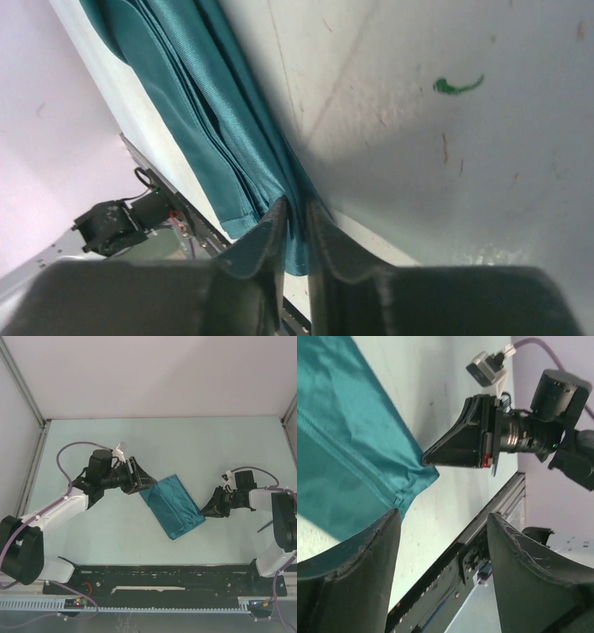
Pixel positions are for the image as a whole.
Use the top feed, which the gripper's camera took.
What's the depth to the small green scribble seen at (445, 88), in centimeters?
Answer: About 7.6 centimeters.
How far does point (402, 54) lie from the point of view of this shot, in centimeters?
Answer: It's roughly 8.0 centimeters from the lens.
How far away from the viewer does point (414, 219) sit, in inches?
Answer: Point (414, 219) sits about 4.3 inches away.
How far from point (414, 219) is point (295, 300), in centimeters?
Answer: Somewhere around 21.0 centimeters.
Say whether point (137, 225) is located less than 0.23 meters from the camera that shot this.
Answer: no
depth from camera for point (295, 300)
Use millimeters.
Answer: It's about 284 millimeters away.
